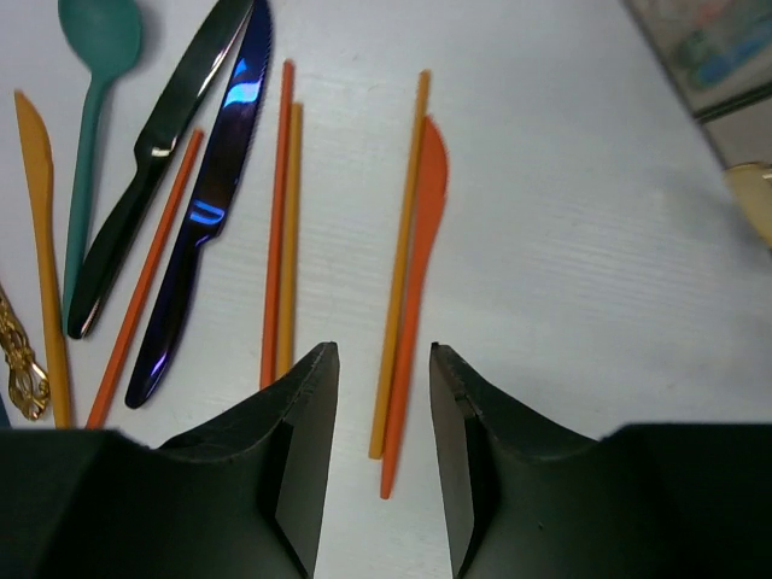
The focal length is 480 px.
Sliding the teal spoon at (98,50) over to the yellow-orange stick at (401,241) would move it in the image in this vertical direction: down.
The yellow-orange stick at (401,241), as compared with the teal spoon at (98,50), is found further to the right in the image.
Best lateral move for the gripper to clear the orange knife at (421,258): left.
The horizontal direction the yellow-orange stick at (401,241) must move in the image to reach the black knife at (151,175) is left.
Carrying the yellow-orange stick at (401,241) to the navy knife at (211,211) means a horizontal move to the left in the frame.
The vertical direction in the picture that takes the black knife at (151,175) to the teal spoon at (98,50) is up.
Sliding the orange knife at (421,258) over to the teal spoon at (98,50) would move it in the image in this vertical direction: up.
